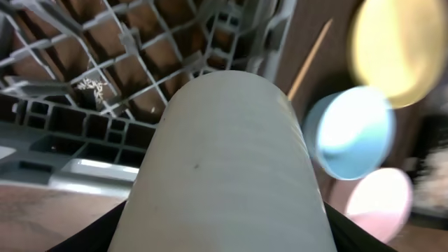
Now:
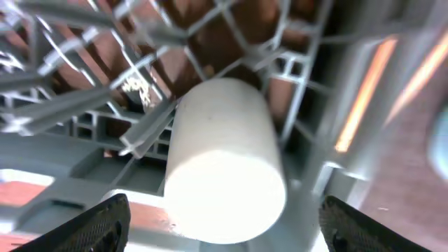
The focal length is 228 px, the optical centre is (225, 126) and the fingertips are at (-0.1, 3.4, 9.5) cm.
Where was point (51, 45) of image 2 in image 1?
[22, 42]
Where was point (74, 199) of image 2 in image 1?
[42, 162]
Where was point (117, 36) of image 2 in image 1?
[83, 43]
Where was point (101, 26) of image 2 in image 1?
[72, 33]
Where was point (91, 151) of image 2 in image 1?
[44, 136]
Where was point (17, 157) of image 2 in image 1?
out of view
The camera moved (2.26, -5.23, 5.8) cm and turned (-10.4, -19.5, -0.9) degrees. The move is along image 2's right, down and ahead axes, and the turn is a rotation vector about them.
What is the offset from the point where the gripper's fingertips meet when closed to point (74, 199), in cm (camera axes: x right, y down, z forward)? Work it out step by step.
In image 1: (42, 162)
Lens distortion: small
Without the rotation = (42, 162) rotated by (10.4, 19.5, 0.9) degrees = (146, 116)
Parallax in y = 116 − 199 = -83 px
Pixels from centre = 116 − 126 = -10 px
Depth = (focal length × move down − pixels from centre × move ahead) / parallax = (228 × (-5.23) − (-10) × 5.8) / (-83) = (-1192.44 − (-58)) / (-83) = -1134.44 / (-83) = 13.7 cm
Right of the camera = (x − centre x) × depth / focal length = (74 − 225) × 13.7 / 228 = -9.1 cm
Down from the camera = (y − centre y) × depth / focal length = (199 − 126) × 13.7 / 228 = 4.4 cm
From the fingertips = (right, down, depth) − fingertips = (-9.1, 4.4, 13.7) − (-0.1, 3.4, 9.5) = (-9.0, 1.0, 4.2) cm
Would the fingertips close on that exact spot? no
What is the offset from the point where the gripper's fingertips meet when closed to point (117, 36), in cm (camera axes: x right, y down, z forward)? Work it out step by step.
In image 1: (83, 43)
Lens distortion: small
Without the rotation = (83, 43) rotated by (10.4, 19.5, 0.9) degrees = (170, 6)
Parallax in x = 170 − 117 = 53 px
Pixels from centre = 170 − 225 = -55 px
Depth = (focal length × move right − pixels from centre × move ahead) / parallax = (228 × 2.26 − (-55) × 5.8) / 53 = (515.28 − (-319)) / 53 = 834.28 / 53 = 15.7 cm
Right of the camera = (x − centre x) × depth / focal length = (117 − 225) × 15.7 / 228 = -7.4 cm
Down from the camera = (y − centre y) × depth / focal length = (36 − 126) × 15.7 / 228 = -6.2 cm
From the fingertips = (right, down, depth) − fingertips = (-7.4, -6.2, 15.7) − (-0.1, 3.4, 9.5) = (-7.3, -9.6, 6.2) cm
Would the fingertips close on that exact spot? no
